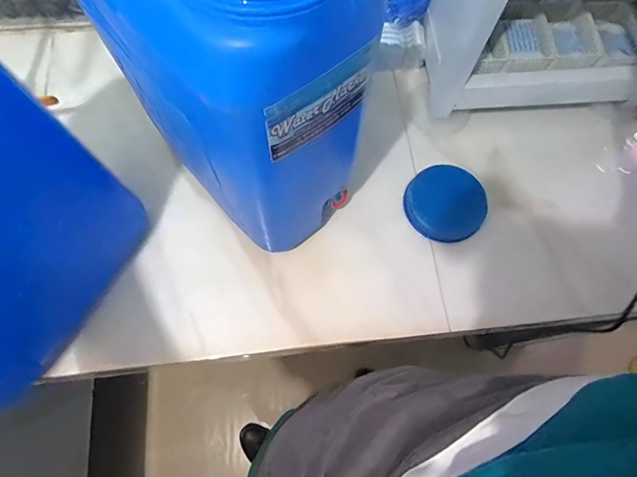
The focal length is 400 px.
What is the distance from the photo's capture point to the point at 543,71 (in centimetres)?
61.0

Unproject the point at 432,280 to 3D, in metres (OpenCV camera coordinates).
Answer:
(0.169, 0.062, 0.595)

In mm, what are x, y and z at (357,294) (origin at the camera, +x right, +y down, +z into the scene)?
(59, 85, 608)

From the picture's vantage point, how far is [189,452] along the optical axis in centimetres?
145.2

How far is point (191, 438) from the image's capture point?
146.5 centimetres

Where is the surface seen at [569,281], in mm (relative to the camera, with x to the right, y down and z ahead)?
(389, 67, 620)

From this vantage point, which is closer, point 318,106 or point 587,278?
point 318,106

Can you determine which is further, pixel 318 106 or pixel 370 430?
pixel 370 430

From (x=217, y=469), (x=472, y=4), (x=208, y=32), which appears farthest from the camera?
(x=217, y=469)

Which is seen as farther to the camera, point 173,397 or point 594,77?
point 173,397

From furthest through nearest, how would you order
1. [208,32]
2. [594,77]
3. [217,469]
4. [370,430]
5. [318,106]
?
[217,469] → [594,77] → [370,430] → [318,106] → [208,32]

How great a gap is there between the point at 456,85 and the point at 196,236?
454 millimetres

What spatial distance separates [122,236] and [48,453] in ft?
1.953

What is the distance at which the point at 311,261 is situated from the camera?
624mm

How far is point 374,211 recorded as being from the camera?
0.647 meters

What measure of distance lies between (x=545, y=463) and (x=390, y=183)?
1.583ft

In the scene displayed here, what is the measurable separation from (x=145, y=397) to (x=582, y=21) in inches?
61.15

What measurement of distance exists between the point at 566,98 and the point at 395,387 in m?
0.548

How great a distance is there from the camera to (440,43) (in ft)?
2.047

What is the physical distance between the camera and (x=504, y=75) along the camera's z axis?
620 millimetres

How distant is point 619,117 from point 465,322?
1.545 feet

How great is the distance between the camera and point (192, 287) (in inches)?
22.45

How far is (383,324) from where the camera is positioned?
1.894ft
